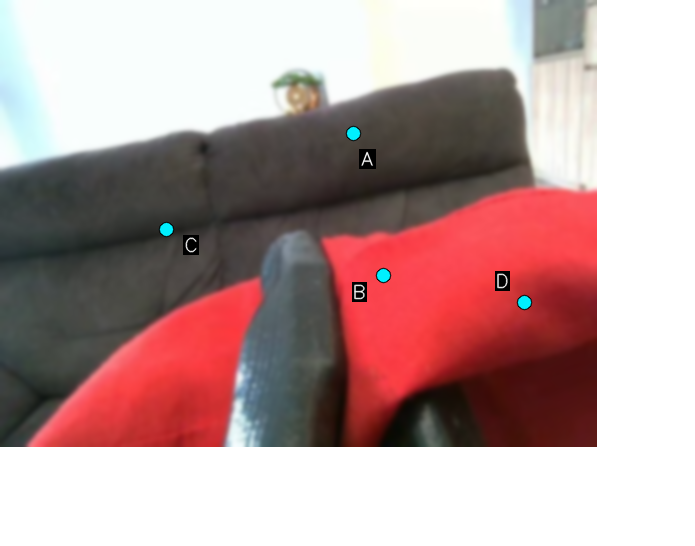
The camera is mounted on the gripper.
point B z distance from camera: 6.3 centimeters
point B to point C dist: 81.1 centimeters
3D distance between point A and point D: 69.6 centimeters
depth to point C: 81.7 centimeters
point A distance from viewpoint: 72.3 centimeters
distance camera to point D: 5.5 centimeters
